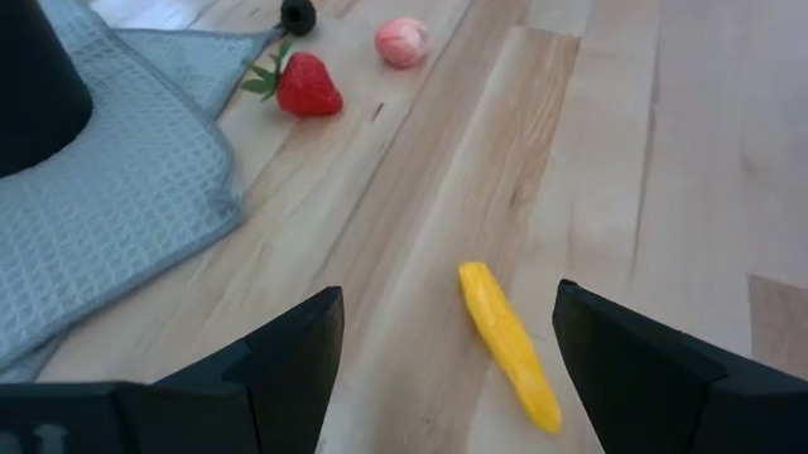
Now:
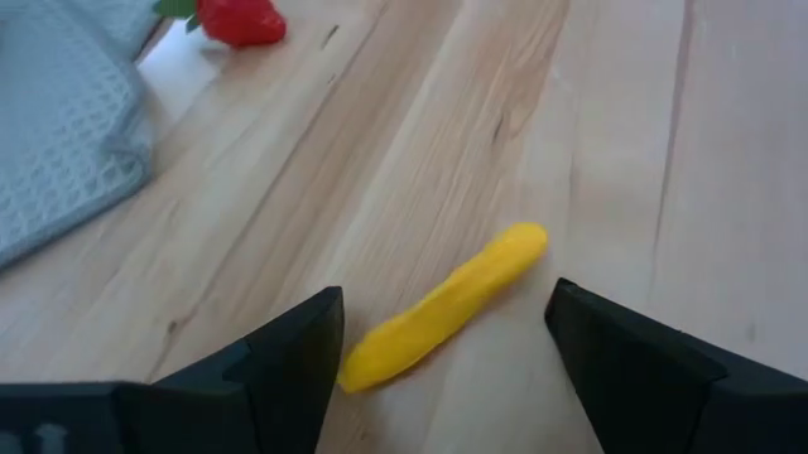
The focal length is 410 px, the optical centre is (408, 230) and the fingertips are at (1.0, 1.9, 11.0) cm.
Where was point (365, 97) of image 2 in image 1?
[410, 164]
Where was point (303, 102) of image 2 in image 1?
[360, 165]
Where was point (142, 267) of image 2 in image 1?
[241, 293]
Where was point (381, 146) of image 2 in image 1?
[426, 204]
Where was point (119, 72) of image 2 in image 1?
[207, 133]
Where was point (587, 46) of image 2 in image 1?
[577, 134]
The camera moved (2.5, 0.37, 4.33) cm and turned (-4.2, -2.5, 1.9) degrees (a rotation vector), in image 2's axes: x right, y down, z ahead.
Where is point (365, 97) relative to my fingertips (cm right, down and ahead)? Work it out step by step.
Same point in image 1: (410, 164)
Lens distortion: small
Without the rotation = (410, 164) rotated by (4.2, 2.5, -1.9) degrees = (425, 132)
Shift in x = 425 − 365 = 60 px
Pixels from centre = 425 − 408 = 17 px
Depth = (focal length × move right − pixels from centre × move ahead) ÷ shift = (410 × 2.5 − 17 × 4.33) ÷ 60 = (1025 − 73.61) ÷ 60 = 951.39 ÷ 60 = 15.9 cm
Right of the camera = (x − centre x) × depth ÷ focal length = (365 − 408) × 15.9 ÷ 410 = -1.7 cm
Down from the camera = (y − centre y) × depth ÷ focal length = (97 − 230) × 15.9 ÷ 410 = -5.2 cm
Offset = (right, down, depth) − fingertips = (-1.7, -5.2, 15.9) − (1.0, 1.9, 11.0) = (-2.7, -7.1, 4.9) cm
If I closed now, would that point be between the fingertips? no
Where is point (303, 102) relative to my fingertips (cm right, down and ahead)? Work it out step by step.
Same point in image 1: (360, 165)
Lens distortion: small
Without the rotation = (360, 165) rotated by (4.2, 2.5, -1.9) degrees = (375, 135)
Shift in x = 375 − 303 = 72 px
Pixels from centre = 375 − 408 = -33 px
Depth = (focal length × move right − pixels from centre × move ahead) ÷ shift = (410 × 2.5 − (-33) × 4.33) ÷ 72 = (1025 − (-142.89)) ÷ 72 = 1167.89 ÷ 72 = 16.2 cm
Right of the camera = (x − centre x) × depth ÷ focal length = (303 − 408) × 16.2 ÷ 410 = -4.1 cm
Down from the camera = (y − centre y) × depth ÷ focal length = (102 − 230) × 16.2 ÷ 410 = -5.1 cm
Offset = (right, down, depth) − fingertips = (-4.1, -5.1, 16.2) − (1.0, 1.9, 11.0) = (-5.1, -7.0, 5.2) cm
If I closed now, would that point be between the fingertips? no
